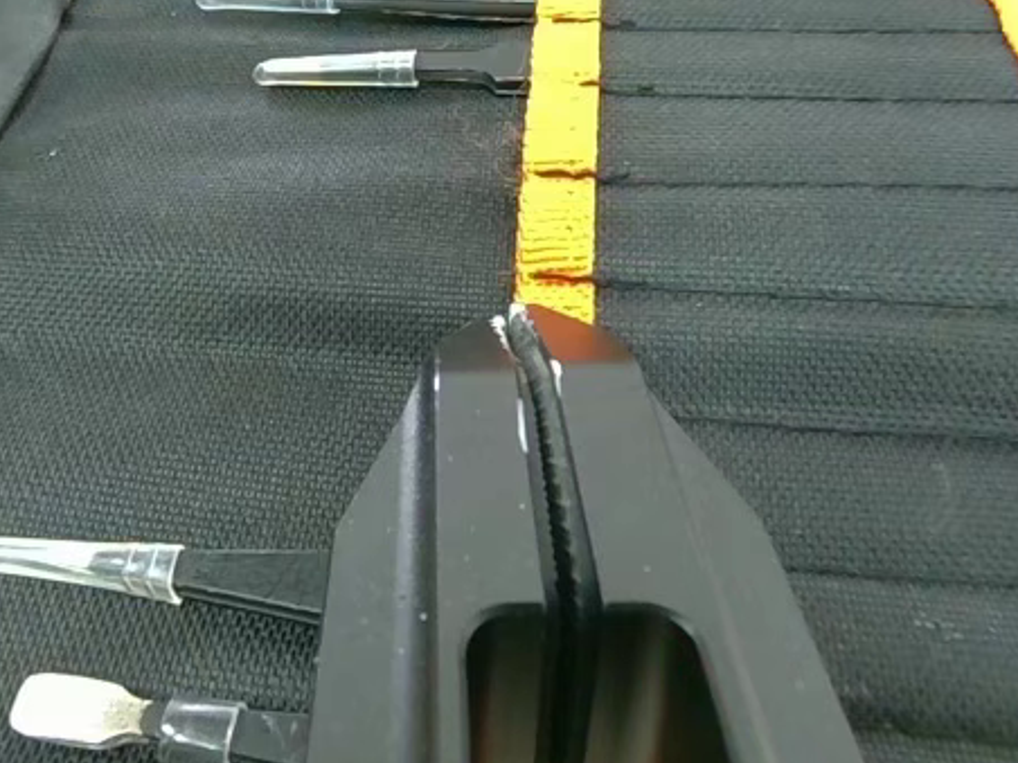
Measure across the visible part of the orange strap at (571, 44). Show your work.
Actual span ≈ 1.1 cm
Endpoints: (532, 43), (599, 45)
Apparent span = √((599 - 532)² + (45 - 43)²) = 67 px
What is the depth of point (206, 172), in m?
0.134
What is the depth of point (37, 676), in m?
0.095
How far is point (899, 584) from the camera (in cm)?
9.2
